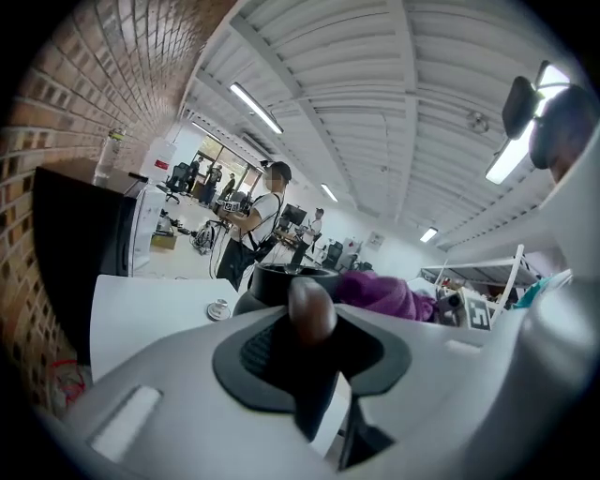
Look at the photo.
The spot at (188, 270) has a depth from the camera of 1.55 m.
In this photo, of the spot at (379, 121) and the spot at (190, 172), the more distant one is the spot at (190, 172).
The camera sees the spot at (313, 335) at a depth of 0.08 m.
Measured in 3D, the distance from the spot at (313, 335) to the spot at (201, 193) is 5.68 m.
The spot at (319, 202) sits 5.24 m from the camera.
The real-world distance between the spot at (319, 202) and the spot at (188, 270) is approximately 4.62 m.
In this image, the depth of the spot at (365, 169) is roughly 2.83 m.
